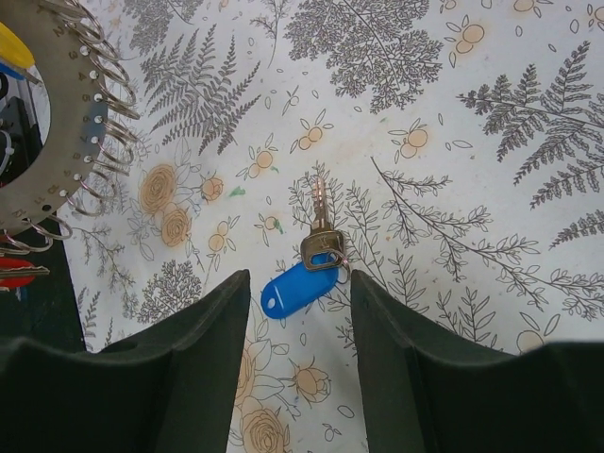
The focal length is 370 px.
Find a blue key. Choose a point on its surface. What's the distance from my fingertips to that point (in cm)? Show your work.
Where the fingertips would meet: pixel (298, 278), depth ≈ 14.9 cm
Blue key: pixel (298, 287), depth ≈ 19.5 cm
Forward = object depth − fingertip depth = 19.5 − 14.9 = 4.6 cm
Right of the fingertips ≈ -0.1 cm
Down from the fingertips ≈ 1.1 cm
Total distance = √(forward² + right² + down²) = √(4.6² + (-0.1)² + 1.1²) = 4.7 cm
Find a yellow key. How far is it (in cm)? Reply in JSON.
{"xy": [15, 52], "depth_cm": 16.0}
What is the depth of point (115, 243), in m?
0.29
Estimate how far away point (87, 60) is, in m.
0.17
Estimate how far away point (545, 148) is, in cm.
15.7
